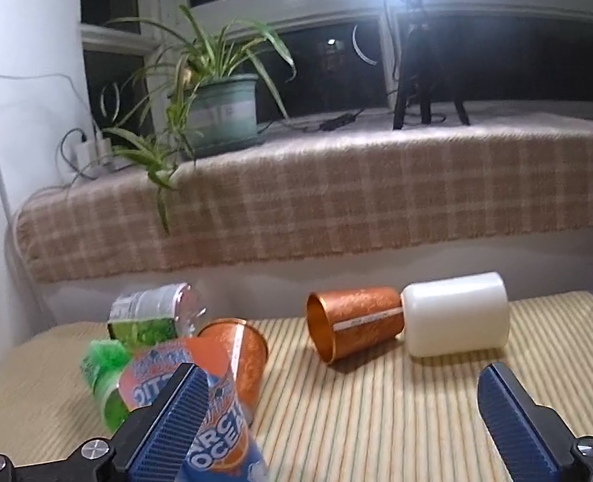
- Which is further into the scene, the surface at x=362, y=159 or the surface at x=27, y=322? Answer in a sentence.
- The surface at x=27, y=322 is the more distant one.
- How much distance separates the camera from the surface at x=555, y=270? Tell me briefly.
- 0.444 m from the camera.
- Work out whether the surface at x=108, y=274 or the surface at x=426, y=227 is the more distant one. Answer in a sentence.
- The surface at x=108, y=274 lies farther out.
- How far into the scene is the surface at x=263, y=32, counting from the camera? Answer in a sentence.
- It's 0.434 m away.
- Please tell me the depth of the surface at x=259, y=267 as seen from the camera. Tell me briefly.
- About 0.515 m from the camera.
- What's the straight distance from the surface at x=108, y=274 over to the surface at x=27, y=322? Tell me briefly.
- About 0.221 m apart.
